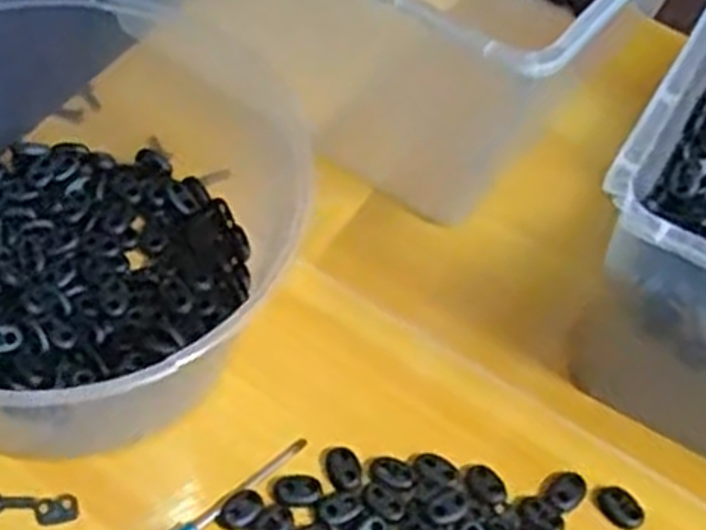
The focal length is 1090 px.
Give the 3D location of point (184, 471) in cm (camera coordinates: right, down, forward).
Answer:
(-7.7, 9.4, 48.4)

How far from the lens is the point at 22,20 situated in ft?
1.729

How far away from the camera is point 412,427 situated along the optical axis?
52.0 centimetres

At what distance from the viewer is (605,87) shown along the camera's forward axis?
63.6cm

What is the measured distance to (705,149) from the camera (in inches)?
23.44

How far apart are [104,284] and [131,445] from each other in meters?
0.087

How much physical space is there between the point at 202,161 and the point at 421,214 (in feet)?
0.407

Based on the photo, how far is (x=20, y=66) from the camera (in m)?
0.543

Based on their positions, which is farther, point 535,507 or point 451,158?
point 451,158

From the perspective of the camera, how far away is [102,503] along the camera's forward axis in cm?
47.3

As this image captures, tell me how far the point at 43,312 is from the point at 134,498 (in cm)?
10.0

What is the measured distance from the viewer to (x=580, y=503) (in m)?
0.508

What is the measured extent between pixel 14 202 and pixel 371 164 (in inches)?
7.71

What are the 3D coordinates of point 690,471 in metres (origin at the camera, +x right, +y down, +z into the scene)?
(0.160, 0.100, 0.538)

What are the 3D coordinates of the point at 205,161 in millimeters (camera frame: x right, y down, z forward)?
(-82, -57, 601)

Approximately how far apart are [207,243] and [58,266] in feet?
0.251

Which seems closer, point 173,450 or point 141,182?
point 173,450

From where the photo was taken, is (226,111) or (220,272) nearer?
(220,272)

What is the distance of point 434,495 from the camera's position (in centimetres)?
49.5

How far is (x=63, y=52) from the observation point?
55.8 cm

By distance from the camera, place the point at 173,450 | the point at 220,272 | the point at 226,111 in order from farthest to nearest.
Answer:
the point at 226,111
the point at 220,272
the point at 173,450

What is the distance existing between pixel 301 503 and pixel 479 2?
0.367 m

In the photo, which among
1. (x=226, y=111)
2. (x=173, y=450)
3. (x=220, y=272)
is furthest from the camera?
(x=226, y=111)
